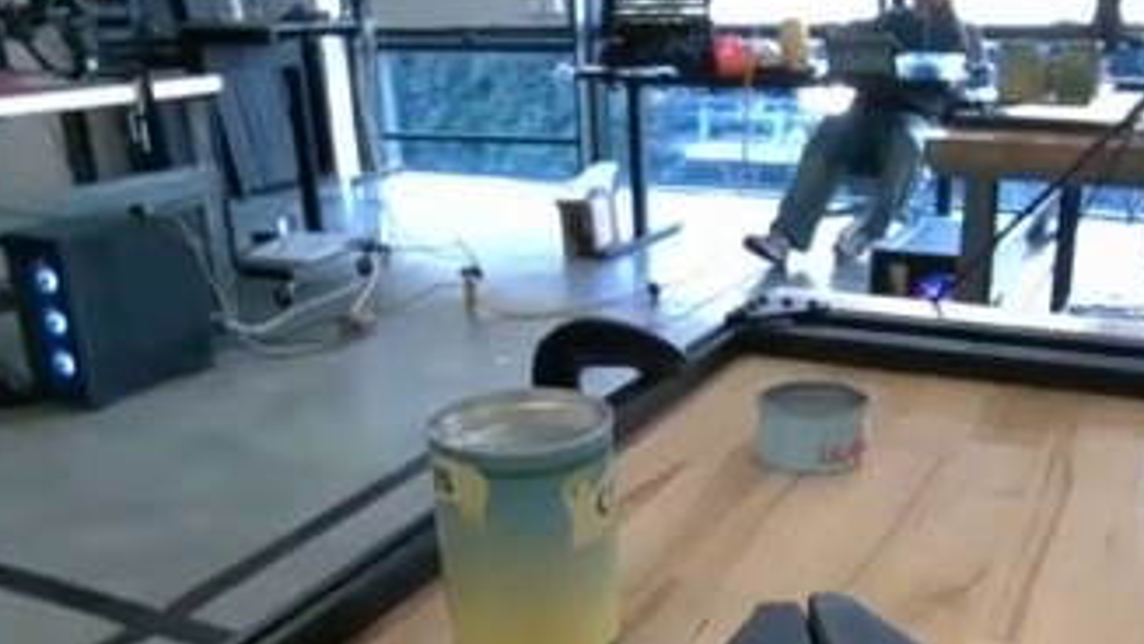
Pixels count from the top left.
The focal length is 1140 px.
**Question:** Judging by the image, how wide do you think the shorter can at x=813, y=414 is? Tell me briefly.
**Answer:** About 0.059 m, judging by the image.

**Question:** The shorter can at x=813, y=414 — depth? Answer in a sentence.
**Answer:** That's 0.622 m.

